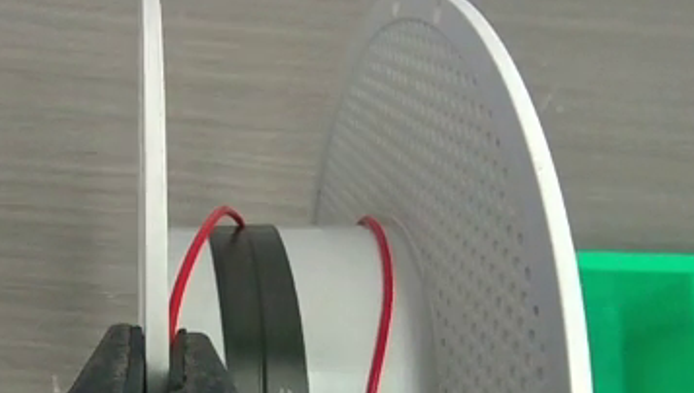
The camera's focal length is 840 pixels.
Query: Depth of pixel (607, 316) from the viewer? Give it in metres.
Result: Around 0.566 m.
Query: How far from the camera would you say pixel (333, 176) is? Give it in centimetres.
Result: Around 24.3 cm.
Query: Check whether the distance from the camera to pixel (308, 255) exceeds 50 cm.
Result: No.
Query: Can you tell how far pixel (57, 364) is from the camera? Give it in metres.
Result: Around 0.474 m.
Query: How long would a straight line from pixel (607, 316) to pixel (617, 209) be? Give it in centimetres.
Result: Around 7.5 cm.
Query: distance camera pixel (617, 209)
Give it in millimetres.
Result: Around 599 mm.
